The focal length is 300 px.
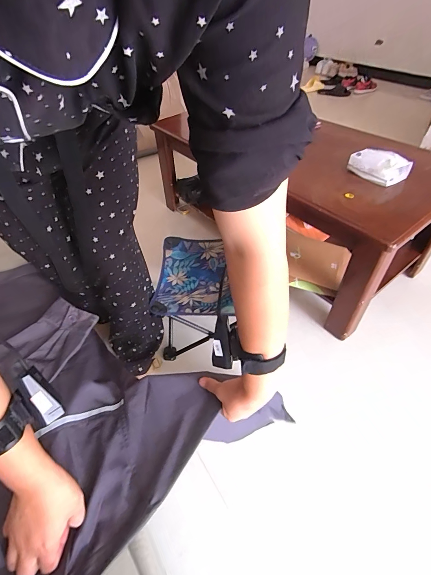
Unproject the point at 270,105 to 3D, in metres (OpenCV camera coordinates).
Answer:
(0.040, -0.134, 0.217)

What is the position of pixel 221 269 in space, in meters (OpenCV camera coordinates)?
(0.016, -0.056, 0.946)

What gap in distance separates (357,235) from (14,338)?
0.806 m

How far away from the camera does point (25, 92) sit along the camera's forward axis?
200mm

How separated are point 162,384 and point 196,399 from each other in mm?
69

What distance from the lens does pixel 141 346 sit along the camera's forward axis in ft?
2.801

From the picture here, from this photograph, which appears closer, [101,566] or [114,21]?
[114,21]

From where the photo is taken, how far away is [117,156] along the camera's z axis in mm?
497

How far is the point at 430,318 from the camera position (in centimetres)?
109.5

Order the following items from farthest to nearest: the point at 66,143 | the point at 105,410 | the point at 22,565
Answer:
the point at 105,410 > the point at 66,143 > the point at 22,565

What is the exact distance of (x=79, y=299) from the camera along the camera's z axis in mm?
780

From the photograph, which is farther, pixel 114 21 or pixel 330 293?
pixel 330 293

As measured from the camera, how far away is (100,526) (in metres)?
0.415

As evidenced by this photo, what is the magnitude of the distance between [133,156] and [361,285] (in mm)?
656

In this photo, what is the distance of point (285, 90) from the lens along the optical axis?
21.9 centimetres

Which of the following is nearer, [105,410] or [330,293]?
[105,410]

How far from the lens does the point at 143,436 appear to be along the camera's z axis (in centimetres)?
49.6

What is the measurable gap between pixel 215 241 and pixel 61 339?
1.812 feet

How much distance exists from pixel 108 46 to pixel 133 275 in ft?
1.600

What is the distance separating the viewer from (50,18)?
14.3 centimetres

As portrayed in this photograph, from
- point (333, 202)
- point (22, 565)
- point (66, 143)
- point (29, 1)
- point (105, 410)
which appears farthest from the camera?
point (333, 202)

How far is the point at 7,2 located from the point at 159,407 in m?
0.515

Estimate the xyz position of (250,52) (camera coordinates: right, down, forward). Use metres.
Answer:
(0.022, -0.150, 0.187)
